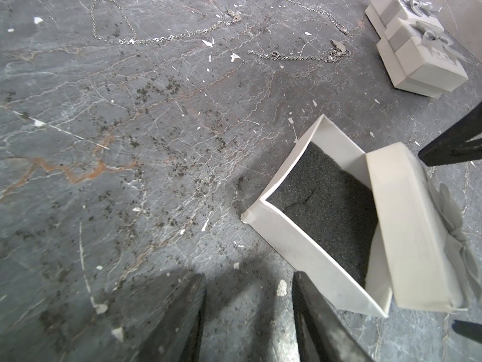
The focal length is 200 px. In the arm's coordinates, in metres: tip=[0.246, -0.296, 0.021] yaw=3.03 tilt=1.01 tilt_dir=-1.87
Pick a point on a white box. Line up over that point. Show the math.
White box: pixel (429, 64)
Spot straight below the gripper: (244, 287)
Gap right in the picture ~ 0.189 m
Gap up in the picture ~ 0.193 m
Picture right, in the arm's axes = (cos(yaw), sin(yaw)) = (cos(3.03), sin(3.03)) = (-0.994, 0.111)
Picture up, in the arm's axes = (-sin(yaw), cos(yaw)) = (-0.111, -0.994)
Move = gap right * picture right + gap up * picture up = 0.189 * (-0.994, 0.111) + 0.193 * (-0.111, -0.994) = (-0.209, -0.171) m
Goal = tip + move = (0.246, -0.296) + (-0.209, -0.171) = (0.037, -0.467) m
Length of the move = sqrt((-0.209)**2 + (-0.171)**2) = 0.270 m
Lined up before the move (within 0.02 m)? 0.270 >= 0.02, so no
